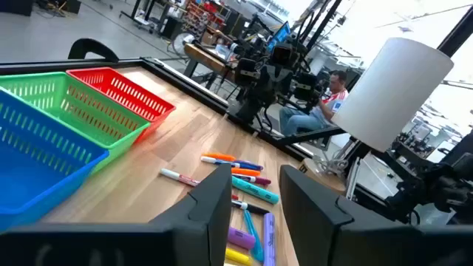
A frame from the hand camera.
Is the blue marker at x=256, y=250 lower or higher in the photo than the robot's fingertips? Lower.
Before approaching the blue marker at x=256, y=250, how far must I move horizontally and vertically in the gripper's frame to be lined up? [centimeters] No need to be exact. 1cm to the right / 21cm down.
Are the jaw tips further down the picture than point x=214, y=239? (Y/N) N.
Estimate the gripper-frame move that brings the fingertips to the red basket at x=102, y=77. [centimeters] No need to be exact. 27cm to the left / 0cm up / 36cm forward.
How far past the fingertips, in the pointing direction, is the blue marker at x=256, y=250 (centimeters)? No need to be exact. 16cm.
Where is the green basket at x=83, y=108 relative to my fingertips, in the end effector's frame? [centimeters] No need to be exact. 25cm to the left / 3cm down / 26cm forward.
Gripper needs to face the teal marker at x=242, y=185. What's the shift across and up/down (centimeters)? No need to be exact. 0cm to the left / 19cm down.
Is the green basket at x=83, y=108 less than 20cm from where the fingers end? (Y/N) N.
